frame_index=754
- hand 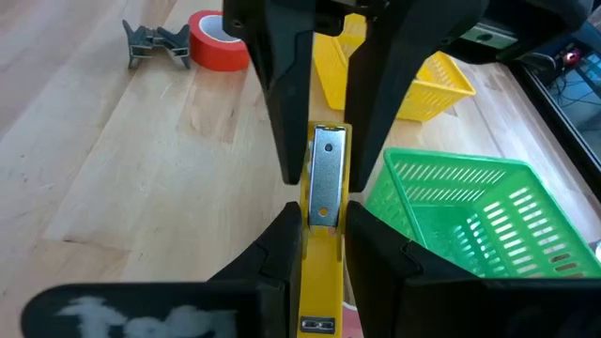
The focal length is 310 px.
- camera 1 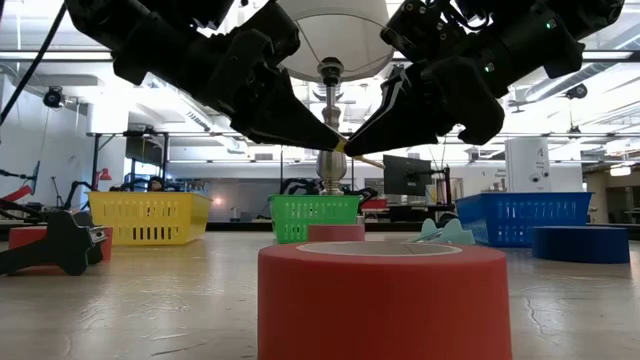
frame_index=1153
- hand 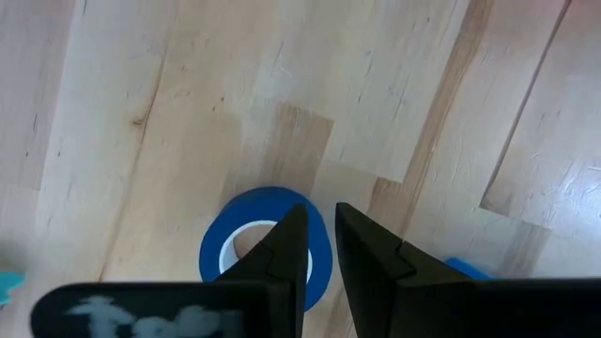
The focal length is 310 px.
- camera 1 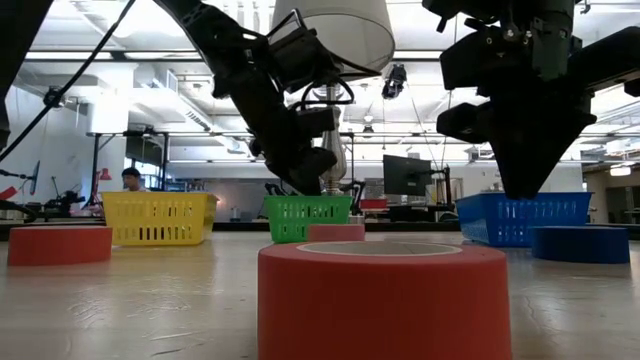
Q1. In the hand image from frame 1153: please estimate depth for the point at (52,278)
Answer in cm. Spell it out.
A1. seventeen centimetres

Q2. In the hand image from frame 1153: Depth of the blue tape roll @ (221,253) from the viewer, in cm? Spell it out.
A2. fourteen centimetres

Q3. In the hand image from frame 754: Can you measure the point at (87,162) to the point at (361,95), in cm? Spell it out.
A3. seventeen centimetres

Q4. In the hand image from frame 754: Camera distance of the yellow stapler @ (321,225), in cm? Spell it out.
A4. ten centimetres

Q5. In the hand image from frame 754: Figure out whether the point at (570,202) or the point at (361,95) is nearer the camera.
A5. the point at (361,95)

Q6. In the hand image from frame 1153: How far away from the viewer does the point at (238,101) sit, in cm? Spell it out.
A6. fifteen centimetres

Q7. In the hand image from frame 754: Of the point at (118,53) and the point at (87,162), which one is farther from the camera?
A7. the point at (118,53)

